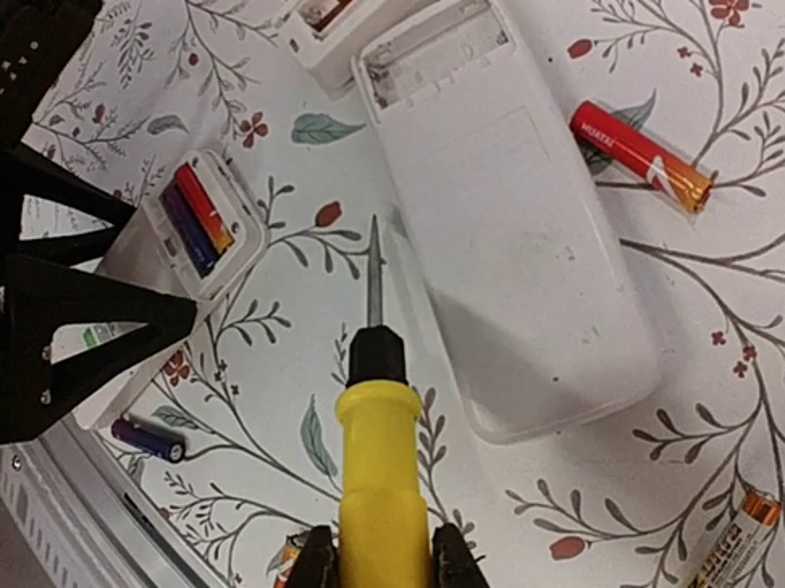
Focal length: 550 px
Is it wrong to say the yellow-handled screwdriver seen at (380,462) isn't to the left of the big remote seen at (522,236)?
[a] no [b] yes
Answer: b
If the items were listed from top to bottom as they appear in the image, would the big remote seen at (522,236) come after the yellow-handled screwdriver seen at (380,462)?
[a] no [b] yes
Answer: a
